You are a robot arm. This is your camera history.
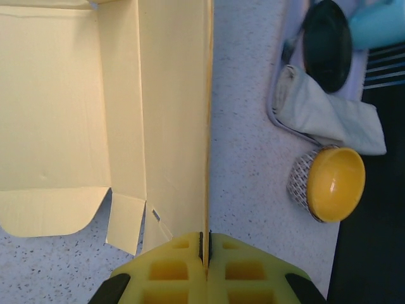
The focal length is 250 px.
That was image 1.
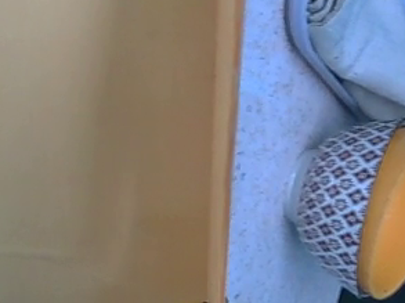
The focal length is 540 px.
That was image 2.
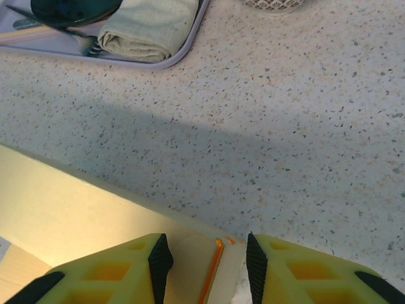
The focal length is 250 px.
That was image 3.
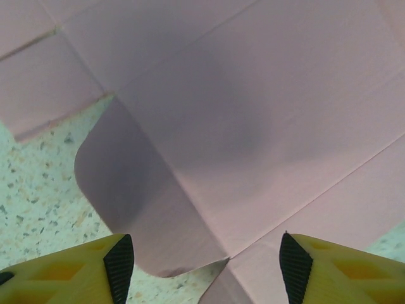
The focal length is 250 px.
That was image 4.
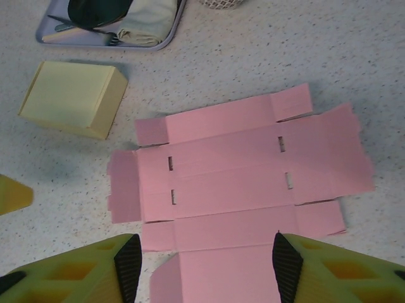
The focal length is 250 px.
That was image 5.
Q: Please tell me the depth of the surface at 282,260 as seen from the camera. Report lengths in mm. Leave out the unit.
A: 84
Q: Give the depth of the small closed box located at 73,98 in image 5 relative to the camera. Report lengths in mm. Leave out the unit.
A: 369
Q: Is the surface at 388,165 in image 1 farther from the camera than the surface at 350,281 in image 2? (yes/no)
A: Yes.
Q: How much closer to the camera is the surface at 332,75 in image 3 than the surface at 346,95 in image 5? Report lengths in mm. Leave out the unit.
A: 94
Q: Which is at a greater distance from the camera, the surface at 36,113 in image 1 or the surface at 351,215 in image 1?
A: surface at 351,215 in image 1
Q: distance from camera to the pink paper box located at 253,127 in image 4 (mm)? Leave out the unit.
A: 127
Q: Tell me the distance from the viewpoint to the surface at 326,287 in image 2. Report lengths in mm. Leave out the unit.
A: 476
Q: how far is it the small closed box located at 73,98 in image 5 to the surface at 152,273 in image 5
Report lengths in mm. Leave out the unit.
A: 275
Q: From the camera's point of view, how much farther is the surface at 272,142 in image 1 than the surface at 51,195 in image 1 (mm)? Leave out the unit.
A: 181
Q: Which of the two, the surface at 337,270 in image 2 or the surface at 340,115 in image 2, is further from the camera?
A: surface at 340,115 in image 2
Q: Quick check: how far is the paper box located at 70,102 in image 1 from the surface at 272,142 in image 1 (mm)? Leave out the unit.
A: 288
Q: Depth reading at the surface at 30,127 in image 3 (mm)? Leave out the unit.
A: 272
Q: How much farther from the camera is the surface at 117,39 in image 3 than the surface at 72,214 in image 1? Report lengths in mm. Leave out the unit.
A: 42
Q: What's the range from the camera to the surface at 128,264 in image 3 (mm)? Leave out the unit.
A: 68
